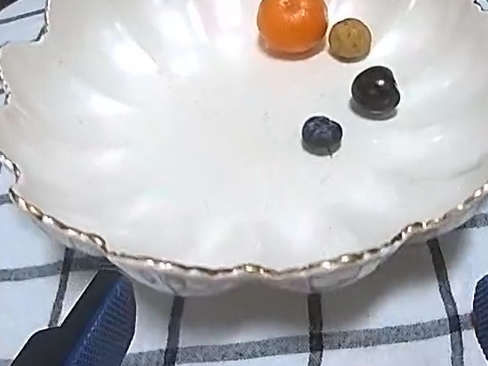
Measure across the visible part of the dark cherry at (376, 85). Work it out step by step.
Real span ≈ 3.0 cm
Edge pixels: (376, 66), (376, 119)
Span in the image = 119 - 66 = 53 px
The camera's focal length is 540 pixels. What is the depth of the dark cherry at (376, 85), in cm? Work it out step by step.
Distance from the camera = focal length × real span / span in the image = 540 × 3.0 / 53 = 30.6 cm
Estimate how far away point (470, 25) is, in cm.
29.9
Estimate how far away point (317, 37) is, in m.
0.340
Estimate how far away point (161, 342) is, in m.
0.218
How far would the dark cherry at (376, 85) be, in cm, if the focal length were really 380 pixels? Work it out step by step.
Distance from the camera = focal length × real span / span in the image = 380 × 3.0 / 53 = 21.5 cm
